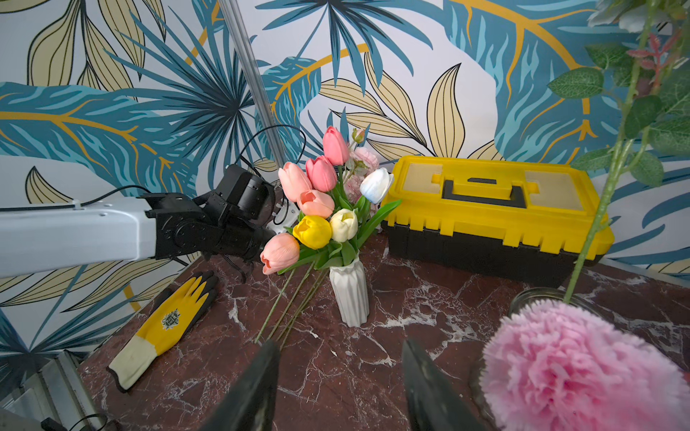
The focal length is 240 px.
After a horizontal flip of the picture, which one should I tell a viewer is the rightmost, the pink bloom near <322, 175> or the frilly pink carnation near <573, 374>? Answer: the pink bloom
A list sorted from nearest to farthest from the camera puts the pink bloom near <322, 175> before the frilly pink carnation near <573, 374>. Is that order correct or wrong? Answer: wrong
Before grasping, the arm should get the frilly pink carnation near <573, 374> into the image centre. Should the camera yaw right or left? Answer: right
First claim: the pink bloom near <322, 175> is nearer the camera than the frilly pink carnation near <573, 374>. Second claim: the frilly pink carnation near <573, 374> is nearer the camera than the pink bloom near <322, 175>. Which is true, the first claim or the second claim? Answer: the second claim
